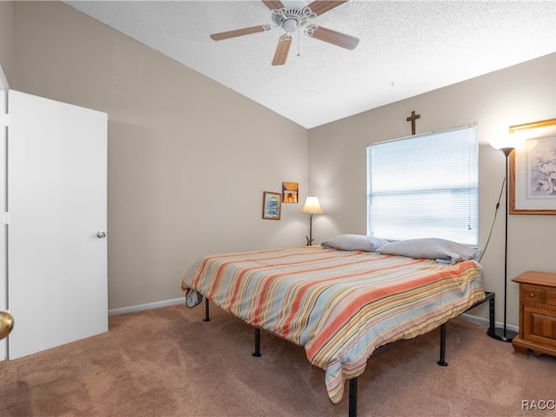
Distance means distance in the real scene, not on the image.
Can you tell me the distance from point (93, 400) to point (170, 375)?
462 mm

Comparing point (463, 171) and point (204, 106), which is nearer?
point (463, 171)

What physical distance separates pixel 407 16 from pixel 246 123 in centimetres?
249

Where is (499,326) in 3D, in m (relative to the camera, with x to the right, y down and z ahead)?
(2.19, 1.16, 3.09)

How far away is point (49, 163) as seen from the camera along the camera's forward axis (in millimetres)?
2660

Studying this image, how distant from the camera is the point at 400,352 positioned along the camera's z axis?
251cm

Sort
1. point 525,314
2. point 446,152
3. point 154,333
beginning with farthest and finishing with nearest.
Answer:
point 446,152
point 154,333
point 525,314

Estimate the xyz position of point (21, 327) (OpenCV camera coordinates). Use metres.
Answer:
(-2.04, 0.94, 2.51)

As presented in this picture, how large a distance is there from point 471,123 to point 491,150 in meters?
0.37

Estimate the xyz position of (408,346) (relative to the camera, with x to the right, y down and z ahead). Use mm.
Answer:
(1092, 1158, 2620)

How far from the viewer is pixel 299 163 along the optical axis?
519 centimetres

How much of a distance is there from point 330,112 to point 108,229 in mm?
3283

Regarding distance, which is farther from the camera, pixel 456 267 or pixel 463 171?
pixel 463 171

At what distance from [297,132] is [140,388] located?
4.12m

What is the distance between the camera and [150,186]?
3.68 m

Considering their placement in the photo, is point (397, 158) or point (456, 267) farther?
point (397, 158)

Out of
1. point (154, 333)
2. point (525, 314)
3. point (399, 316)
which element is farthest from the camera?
point (154, 333)

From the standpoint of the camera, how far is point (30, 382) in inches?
83.9

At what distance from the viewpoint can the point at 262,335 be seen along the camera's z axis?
9.42ft

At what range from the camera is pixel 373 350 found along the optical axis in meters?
1.70

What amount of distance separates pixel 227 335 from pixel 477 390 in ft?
6.39

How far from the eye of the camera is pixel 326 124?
196 inches

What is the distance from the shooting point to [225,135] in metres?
4.30
